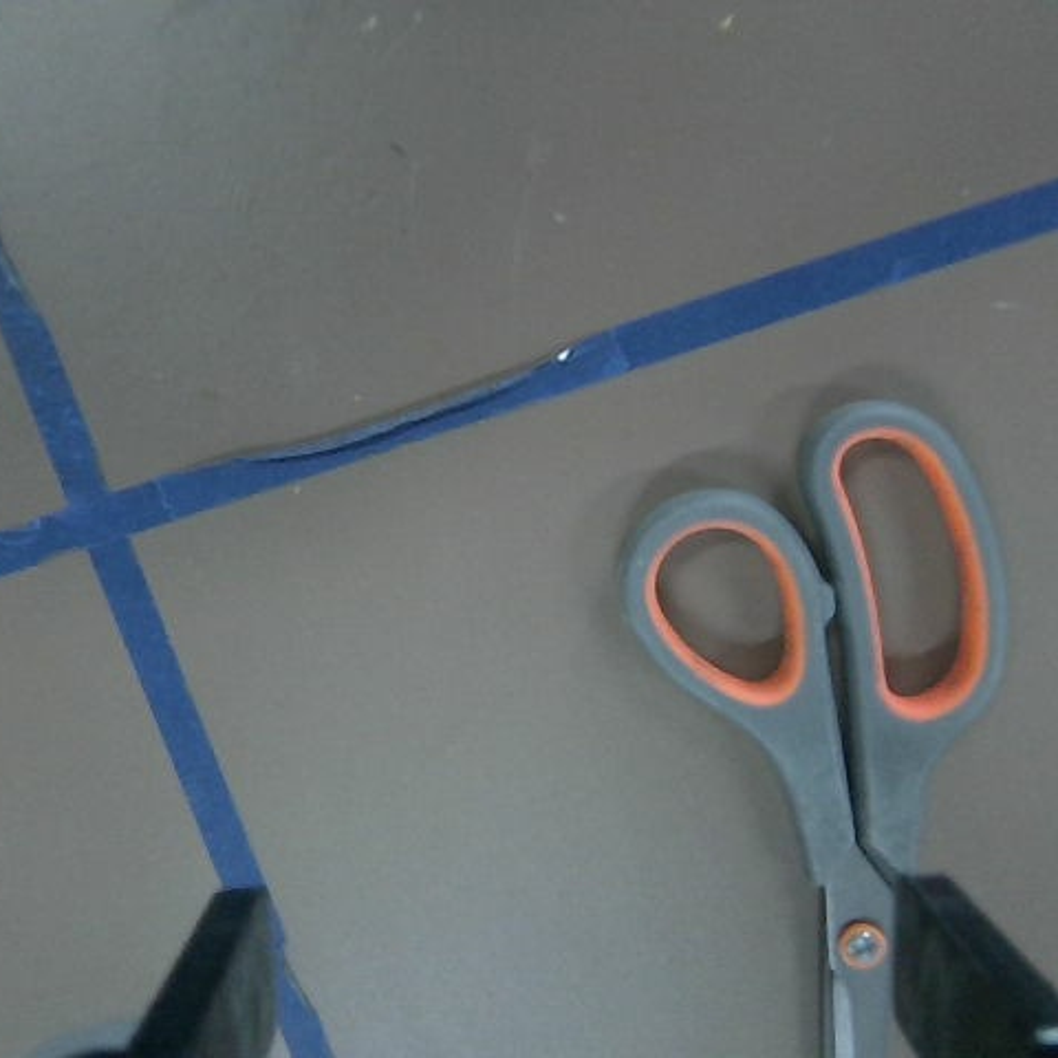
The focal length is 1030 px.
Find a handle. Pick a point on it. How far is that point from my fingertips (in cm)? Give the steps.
Where the fingertips would meet: at (576, 903), depth ~ 16.0 cm
Handle: at (904, 732), depth ~ 22.4 cm
Forward = object depth - fingertip depth = 22.4 - 16.0 = 6.4 cm
Right of the fingertips ~ 7.7 cm
Down from the fingertips ~ -1.4 cm
Total distance = sqrt(forward**2 + right**2 + down**2) = sqrt(6.4**2 + 7.7**2 + (-1.4)**2) = 10.1 cm
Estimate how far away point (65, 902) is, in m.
0.24
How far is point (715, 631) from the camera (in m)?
0.23
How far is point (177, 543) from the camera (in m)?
0.22
